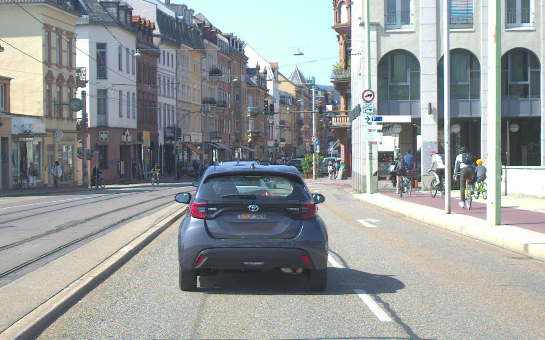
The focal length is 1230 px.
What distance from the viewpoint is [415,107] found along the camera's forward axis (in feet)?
194

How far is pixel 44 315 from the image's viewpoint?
11.5m

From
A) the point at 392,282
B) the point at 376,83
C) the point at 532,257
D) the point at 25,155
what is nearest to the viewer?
the point at 392,282

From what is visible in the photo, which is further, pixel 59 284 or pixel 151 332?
pixel 59 284

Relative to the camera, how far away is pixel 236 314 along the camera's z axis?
40.7 feet

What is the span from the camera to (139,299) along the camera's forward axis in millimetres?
13686

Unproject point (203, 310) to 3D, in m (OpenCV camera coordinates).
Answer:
(-0.71, 1.45, 12.74)

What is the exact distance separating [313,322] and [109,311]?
7.25ft

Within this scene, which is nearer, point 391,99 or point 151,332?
point 151,332

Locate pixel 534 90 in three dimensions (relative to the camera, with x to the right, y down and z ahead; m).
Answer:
(12.51, -3.77, 59.10)

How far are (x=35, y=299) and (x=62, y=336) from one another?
88.1 inches

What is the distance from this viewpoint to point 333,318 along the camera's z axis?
12310 mm

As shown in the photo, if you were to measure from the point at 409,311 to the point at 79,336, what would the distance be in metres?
3.71

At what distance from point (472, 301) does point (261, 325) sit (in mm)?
3294

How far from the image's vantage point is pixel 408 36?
5890 centimetres

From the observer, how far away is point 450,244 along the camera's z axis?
2364cm

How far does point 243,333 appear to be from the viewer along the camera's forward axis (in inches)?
437

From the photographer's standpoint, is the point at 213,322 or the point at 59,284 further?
the point at 59,284

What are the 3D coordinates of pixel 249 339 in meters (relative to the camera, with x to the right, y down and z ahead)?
(-0.20, 1.45, 10.63)

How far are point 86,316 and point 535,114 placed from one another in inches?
1935

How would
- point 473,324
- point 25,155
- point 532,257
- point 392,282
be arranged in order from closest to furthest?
point 473,324 < point 392,282 < point 532,257 < point 25,155

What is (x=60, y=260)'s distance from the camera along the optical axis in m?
18.3

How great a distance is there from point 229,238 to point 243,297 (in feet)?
2.23
